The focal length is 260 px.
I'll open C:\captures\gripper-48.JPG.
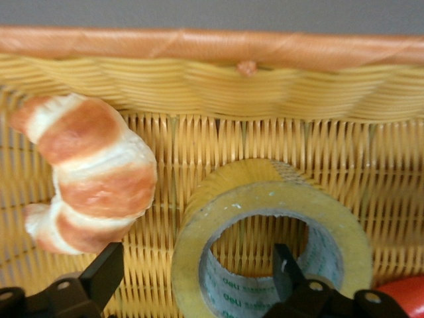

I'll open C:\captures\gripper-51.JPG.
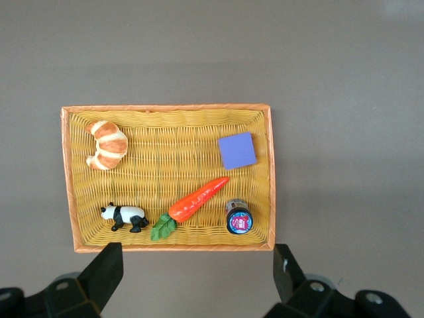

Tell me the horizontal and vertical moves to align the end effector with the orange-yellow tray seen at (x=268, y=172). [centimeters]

11.4 cm to the right, 1.3 cm up

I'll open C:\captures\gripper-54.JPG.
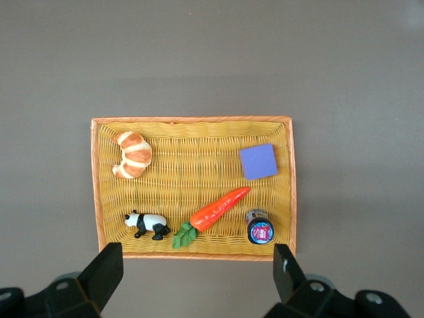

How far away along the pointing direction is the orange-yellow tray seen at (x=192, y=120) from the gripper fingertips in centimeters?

34.3 cm

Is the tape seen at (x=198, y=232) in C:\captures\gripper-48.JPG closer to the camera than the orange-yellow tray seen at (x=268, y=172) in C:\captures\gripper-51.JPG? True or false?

true

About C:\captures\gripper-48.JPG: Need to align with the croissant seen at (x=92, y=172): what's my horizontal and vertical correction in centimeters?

5.2 cm to the left, 5.9 cm up

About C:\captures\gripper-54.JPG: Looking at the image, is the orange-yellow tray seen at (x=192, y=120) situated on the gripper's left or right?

left

